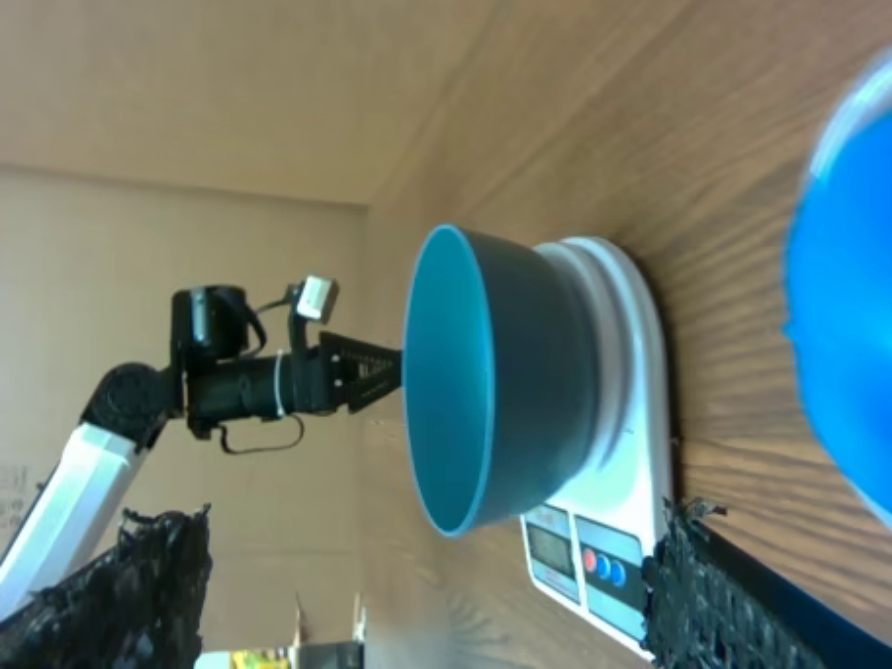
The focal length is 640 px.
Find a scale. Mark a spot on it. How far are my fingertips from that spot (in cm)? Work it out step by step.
Where the fingertips would meet: at (439, 547), depth ~ 9.5 cm
Scale: at (595, 529), depth ~ 34.1 cm
Forward = object depth - fingertip depth = 34.1 - 9.5 = 24.6 cm
Right of the fingertips ~ 8.4 cm
Down from the fingertips ~ 8.1 cm
Distance = sqrt(forward**2 + right**2 + down**2) = sqrt(24.6**2 + 8.4**2 + 8.1**2) = 27.2 cm
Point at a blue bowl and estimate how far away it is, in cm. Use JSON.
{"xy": [499, 382], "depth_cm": 26.9}
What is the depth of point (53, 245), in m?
1.018
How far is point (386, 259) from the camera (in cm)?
93.3
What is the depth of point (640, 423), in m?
0.306
